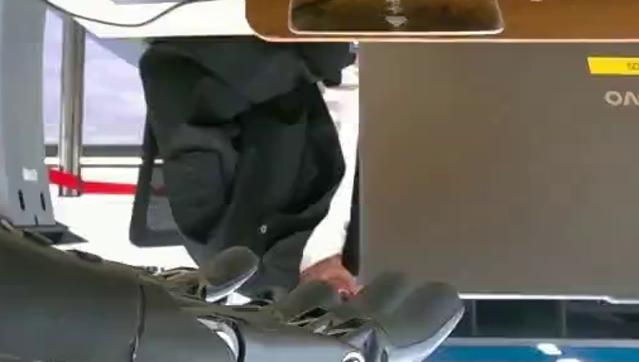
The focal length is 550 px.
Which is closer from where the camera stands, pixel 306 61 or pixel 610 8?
pixel 610 8

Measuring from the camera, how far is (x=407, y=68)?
33.0cm

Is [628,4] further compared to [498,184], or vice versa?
[498,184]

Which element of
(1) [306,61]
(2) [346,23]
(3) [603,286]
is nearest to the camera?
(2) [346,23]

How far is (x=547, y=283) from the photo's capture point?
28.1 centimetres

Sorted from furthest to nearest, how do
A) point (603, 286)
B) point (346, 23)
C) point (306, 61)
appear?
point (306, 61), point (603, 286), point (346, 23)

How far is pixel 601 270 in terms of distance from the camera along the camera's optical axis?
0.924ft

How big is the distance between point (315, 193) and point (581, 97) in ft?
1.41

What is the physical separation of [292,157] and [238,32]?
0.18m

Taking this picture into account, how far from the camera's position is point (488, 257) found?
11.28 inches

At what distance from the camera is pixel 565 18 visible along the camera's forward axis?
0.568 ft

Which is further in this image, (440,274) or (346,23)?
(440,274)

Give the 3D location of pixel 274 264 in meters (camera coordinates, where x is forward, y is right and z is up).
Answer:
(0.682, -0.056, -0.103)

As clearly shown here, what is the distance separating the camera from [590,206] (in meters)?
0.29

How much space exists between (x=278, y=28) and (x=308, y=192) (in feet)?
1.75

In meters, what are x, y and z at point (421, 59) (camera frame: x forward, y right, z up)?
(0.332, 0.062, 0.074)

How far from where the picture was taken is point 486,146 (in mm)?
309

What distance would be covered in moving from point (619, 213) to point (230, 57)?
1.588 feet

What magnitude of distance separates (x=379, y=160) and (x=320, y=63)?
0.39 metres

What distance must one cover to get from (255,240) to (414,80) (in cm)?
40.2

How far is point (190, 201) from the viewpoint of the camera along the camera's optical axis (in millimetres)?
675

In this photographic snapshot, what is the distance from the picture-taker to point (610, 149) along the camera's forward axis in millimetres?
305

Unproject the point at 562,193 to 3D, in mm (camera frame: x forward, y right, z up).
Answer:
(297, 132, -7)
